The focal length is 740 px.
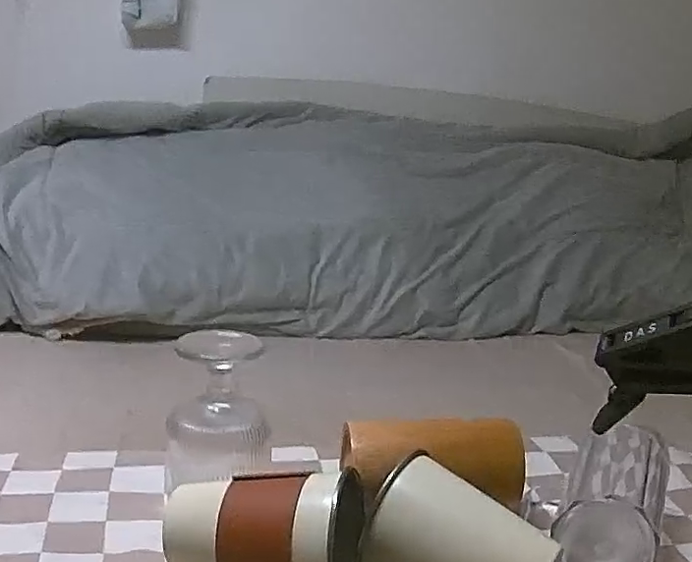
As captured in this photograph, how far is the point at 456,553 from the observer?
380 mm

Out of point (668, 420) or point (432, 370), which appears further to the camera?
point (432, 370)

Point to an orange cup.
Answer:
[436, 453]

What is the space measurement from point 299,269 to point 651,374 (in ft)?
2.705

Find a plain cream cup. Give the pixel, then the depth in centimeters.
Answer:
(457, 537), 38.3 centimeters

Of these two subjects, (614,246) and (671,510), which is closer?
(671,510)

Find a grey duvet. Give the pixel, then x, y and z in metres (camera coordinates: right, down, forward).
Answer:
(309, 221), at (-0.058, -0.097, 1.195)

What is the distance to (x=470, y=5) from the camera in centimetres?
154.6

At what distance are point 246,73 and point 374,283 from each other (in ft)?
1.878

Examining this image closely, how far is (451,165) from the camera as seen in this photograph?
4.639 feet

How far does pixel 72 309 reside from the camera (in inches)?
41.04

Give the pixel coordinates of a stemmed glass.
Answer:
[218,410]

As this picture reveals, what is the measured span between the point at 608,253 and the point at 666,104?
2.096 feet

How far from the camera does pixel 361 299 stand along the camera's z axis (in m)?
1.177

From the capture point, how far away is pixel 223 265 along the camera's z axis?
1.120 meters

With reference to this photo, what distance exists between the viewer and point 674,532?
1.625 feet

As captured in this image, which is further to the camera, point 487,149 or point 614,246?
point 487,149

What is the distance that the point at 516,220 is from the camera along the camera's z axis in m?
1.341

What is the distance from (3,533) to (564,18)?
160.3 cm

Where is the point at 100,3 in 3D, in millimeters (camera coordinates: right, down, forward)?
(-467, -583, 1366)

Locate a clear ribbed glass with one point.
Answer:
[609,517]

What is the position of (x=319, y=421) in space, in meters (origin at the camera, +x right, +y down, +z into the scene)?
(-0.030, 0.164, 0.852)

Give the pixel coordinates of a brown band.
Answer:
(260, 537)
